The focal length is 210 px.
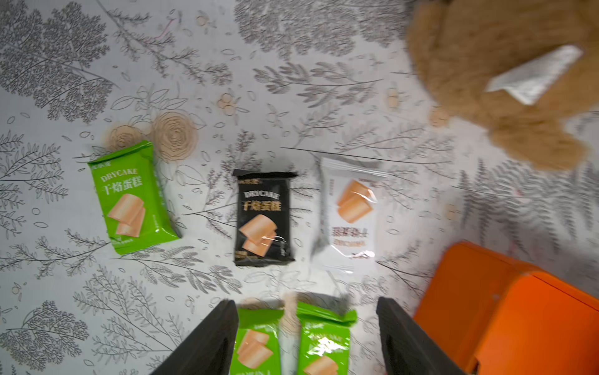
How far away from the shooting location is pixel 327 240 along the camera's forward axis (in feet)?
0.58

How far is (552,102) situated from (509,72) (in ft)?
0.09

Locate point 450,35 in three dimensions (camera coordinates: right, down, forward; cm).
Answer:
(10.0, -9.7, 14.2)

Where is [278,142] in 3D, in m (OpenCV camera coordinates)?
(-0.021, -0.038, 0.185)

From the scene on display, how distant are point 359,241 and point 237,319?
0.11 m

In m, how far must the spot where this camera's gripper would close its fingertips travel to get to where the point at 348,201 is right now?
0.10

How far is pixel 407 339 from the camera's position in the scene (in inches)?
2.53

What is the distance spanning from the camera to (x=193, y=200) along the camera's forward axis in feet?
0.61

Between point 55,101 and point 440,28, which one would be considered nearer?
point 440,28

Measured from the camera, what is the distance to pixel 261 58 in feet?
0.59

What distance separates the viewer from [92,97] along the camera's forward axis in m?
0.18

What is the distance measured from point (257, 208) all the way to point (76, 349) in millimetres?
202

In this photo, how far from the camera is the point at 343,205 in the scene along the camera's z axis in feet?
0.57

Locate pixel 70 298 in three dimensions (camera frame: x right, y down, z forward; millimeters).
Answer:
(-205, 90, 185)

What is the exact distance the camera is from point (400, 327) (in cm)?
6.9

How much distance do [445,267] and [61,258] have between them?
33.8 cm

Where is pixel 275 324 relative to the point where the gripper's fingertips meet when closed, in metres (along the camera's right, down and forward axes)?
(-0.023, 0.058, 0.084)

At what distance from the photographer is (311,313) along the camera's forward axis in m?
0.18

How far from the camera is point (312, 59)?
7.17 inches

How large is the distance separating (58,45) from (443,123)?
1.094 ft

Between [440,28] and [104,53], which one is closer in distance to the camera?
[440,28]

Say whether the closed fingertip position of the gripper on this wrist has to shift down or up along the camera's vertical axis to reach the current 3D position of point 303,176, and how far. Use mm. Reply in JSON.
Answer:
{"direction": "up", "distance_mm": 61}

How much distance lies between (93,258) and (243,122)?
6.81 inches

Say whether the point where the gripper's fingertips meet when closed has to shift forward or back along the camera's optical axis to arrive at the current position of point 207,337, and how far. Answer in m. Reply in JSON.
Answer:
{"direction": "back", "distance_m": 0.025}
